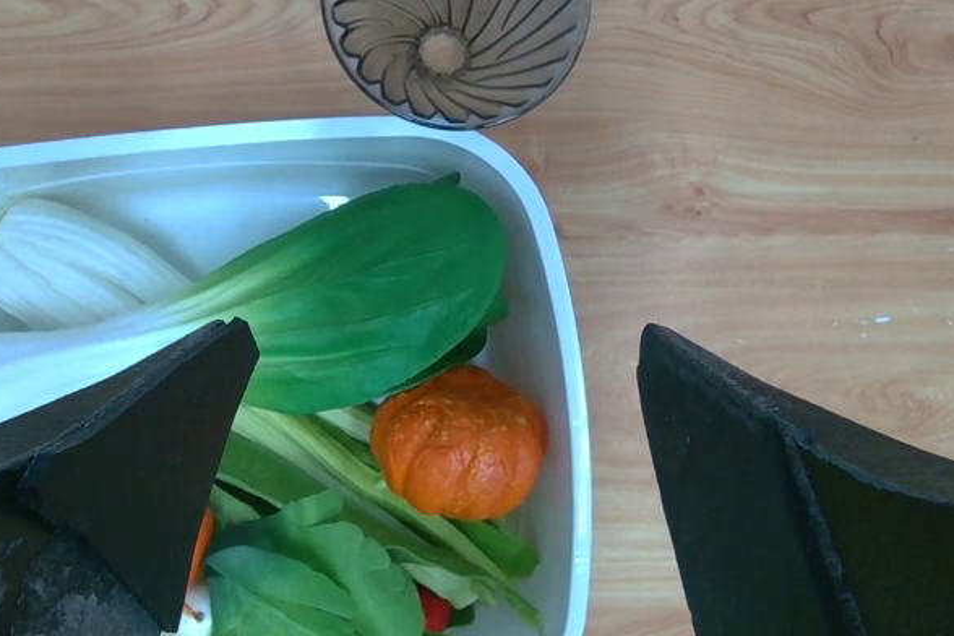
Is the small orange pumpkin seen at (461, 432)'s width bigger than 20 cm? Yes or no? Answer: no
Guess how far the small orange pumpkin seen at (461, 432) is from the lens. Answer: About 0.299 m from the camera.
